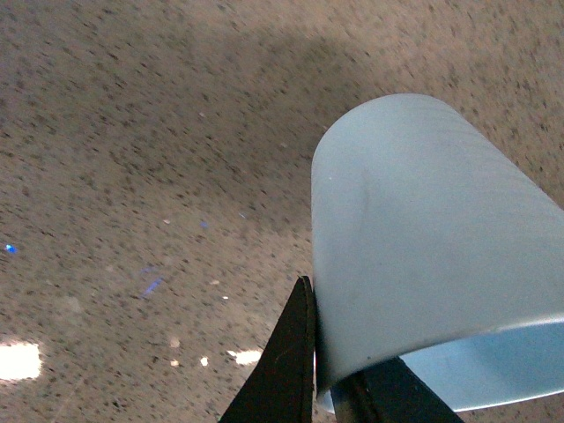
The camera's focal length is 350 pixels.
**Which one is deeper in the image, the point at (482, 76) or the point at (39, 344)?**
The point at (482, 76) is more distant.

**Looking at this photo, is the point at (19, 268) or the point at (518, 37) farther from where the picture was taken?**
The point at (518, 37) is further away.

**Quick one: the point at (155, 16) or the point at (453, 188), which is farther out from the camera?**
The point at (155, 16) is deeper.

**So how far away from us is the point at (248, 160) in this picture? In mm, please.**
171 millimeters.

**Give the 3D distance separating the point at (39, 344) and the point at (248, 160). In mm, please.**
approx 130 millimeters

